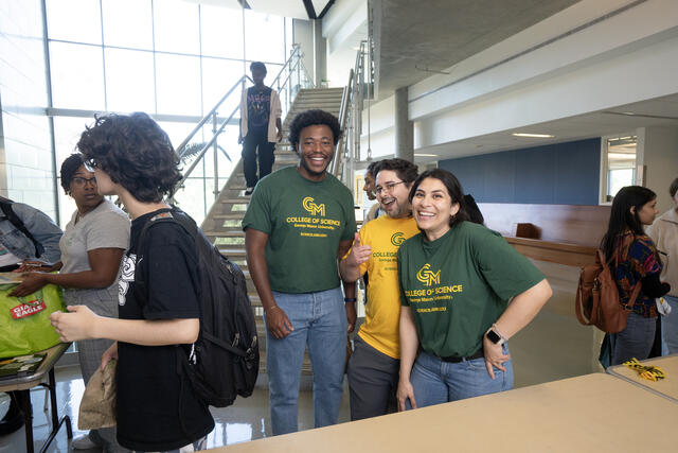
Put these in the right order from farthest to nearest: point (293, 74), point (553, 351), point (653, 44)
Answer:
1. point (293, 74)
2. point (653, 44)
3. point (553, 351)

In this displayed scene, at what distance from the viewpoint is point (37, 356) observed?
1.77m

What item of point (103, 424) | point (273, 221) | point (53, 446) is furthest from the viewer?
point (53, 446)

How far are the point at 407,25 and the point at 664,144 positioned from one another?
5176mm

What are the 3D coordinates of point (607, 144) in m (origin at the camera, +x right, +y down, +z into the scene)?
(5.26, -1.60, 7.81)

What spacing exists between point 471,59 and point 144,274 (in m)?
7.46

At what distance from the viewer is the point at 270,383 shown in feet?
6.23

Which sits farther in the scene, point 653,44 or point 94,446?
point 653,44

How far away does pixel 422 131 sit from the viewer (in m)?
9.47

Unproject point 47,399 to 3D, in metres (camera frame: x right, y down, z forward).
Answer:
(-2.06, 1.22, 2.81)

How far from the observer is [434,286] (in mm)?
1491

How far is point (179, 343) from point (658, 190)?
26.9ft

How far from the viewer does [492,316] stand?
1.49 metres

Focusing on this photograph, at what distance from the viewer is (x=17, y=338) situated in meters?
1.75

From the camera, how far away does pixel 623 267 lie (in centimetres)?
241

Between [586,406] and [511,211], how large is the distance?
8.55 m

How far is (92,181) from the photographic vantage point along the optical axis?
2068 mm

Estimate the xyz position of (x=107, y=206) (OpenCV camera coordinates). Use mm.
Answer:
(-1142, -99, 1967)

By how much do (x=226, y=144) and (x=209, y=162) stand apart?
17.2 inches

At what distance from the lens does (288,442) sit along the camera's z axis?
3.24 feet

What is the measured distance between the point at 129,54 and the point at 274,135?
8.46 meters

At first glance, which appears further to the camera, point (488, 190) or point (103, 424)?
point (488, 190)
